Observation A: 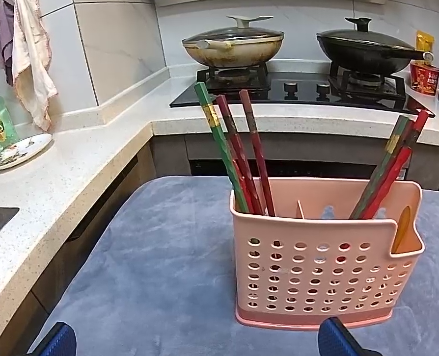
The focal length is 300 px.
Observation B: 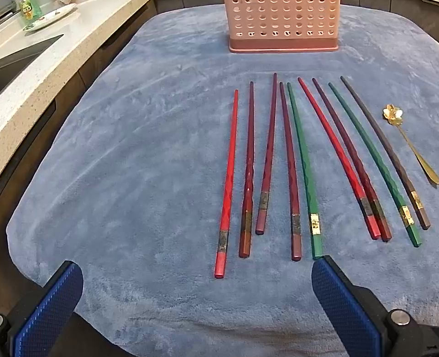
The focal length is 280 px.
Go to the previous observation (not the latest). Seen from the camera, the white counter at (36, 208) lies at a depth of 44.0 cm.
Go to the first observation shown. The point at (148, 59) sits 107.6 cm from the camera.
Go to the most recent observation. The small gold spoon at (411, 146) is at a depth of 26.5 cm.
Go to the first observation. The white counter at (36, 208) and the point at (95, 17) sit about 57.9 cm from each other.
